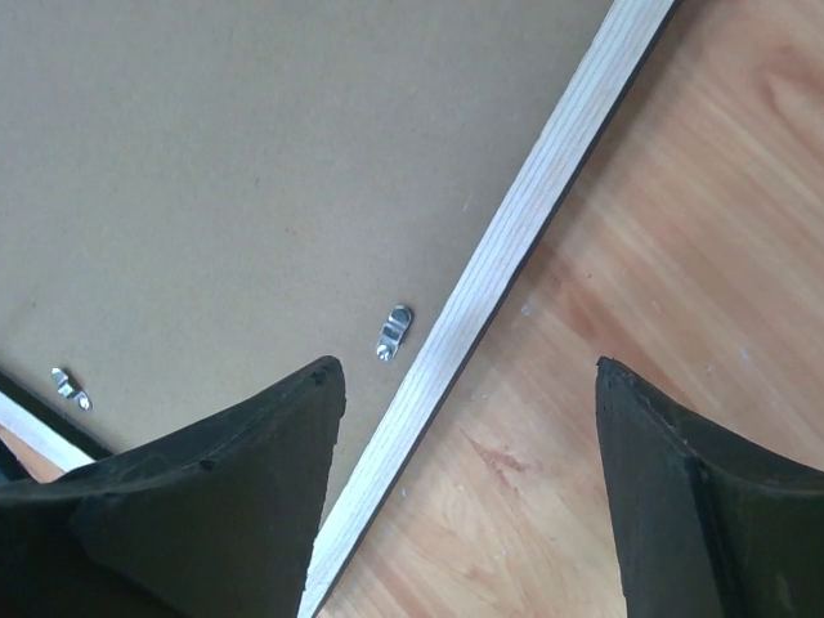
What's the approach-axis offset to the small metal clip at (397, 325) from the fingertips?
0.045 m ahead.
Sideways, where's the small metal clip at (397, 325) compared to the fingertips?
For the small metal clip at (397, 325): 0.027 m left.
